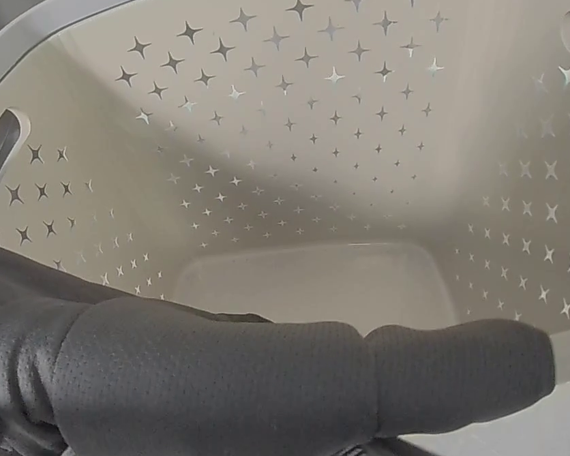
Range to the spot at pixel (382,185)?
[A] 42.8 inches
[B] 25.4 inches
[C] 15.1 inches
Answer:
C
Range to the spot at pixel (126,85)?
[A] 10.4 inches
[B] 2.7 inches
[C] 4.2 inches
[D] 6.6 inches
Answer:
A
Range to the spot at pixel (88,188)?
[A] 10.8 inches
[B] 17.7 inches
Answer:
A
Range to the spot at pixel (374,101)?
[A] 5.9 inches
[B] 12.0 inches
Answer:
B
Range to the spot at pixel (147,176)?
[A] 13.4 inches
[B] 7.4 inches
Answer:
A
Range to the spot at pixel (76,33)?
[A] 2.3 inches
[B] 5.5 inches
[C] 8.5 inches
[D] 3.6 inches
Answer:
C
